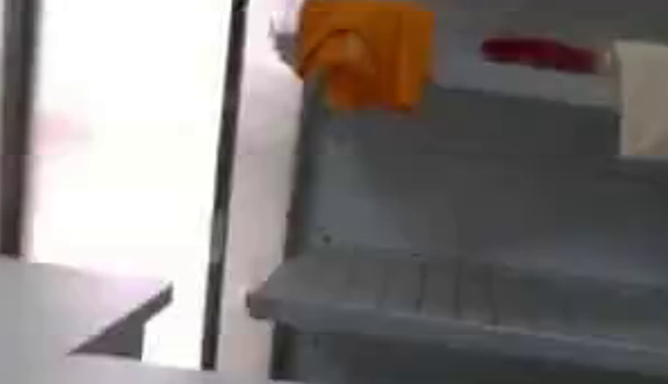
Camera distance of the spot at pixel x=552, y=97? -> ~3.3 ft.
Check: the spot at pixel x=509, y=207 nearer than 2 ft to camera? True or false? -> False.
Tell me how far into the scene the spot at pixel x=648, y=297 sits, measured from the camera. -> ~4.3 ft.
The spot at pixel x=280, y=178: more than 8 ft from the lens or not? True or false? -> False.
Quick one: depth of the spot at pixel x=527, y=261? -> ~4.5 ft.
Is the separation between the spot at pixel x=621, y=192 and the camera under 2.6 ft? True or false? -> False.
